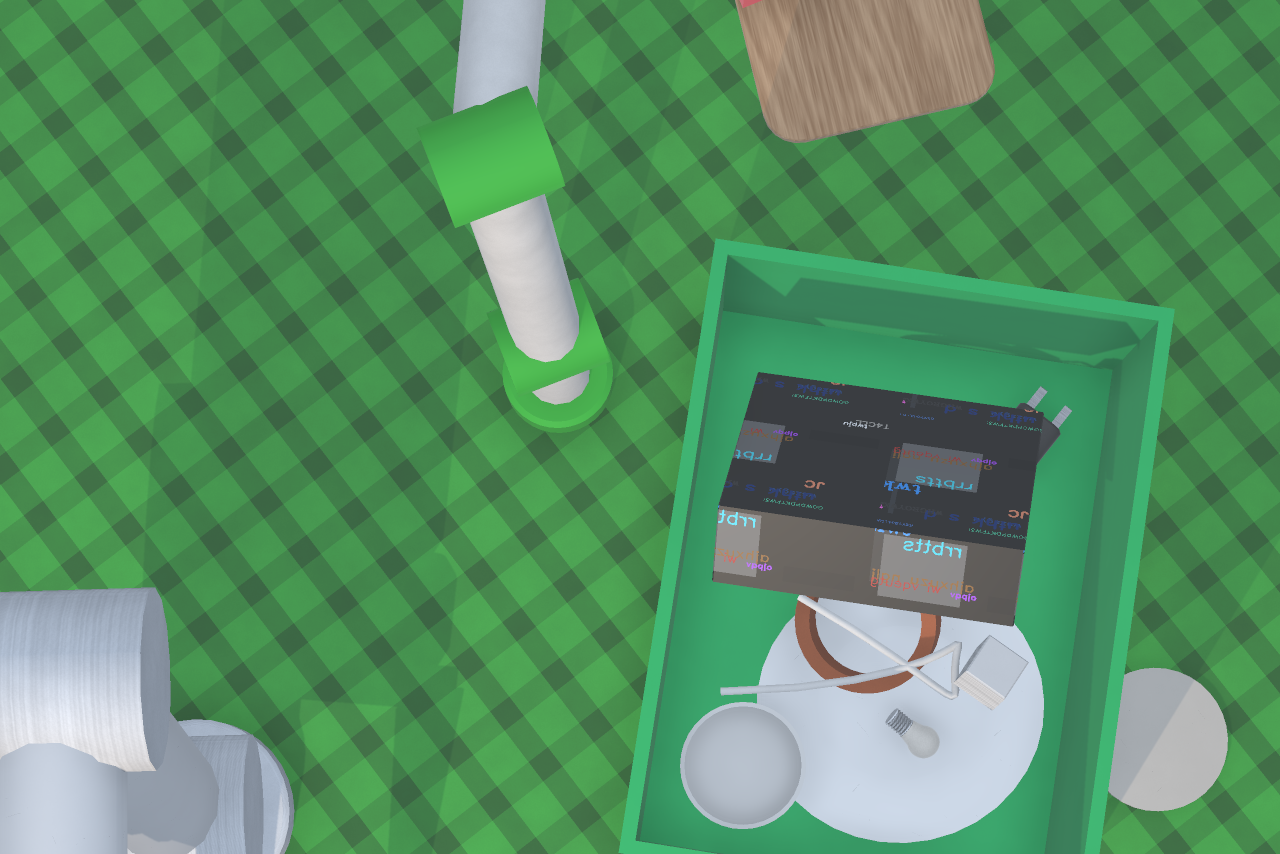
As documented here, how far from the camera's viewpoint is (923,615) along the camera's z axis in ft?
6.794

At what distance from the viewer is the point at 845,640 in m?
2.128

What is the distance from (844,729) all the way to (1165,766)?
0.767 ft

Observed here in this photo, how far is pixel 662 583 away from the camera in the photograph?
1991 mm

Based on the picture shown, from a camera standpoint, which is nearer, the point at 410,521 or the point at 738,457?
the point at 738,457

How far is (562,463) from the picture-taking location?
222.3cm

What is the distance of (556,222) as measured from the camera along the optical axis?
7.369 ft

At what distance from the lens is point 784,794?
2.120 metres

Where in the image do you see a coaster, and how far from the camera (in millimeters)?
(1166, 741), 2188 millimeters

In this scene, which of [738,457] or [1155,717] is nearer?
[738,457]

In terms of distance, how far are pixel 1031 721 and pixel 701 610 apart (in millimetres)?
248

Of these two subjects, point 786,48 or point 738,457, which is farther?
point 786,48

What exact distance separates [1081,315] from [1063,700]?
0.311m

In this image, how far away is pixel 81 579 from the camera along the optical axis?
2.217 m

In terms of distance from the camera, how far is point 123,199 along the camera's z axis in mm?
2252

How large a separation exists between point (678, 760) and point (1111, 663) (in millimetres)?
355

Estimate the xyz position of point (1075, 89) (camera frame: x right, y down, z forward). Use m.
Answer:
(0.315, -0.244, 2.254)

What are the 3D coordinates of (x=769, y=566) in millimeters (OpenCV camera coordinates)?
(82, 89, 1978)
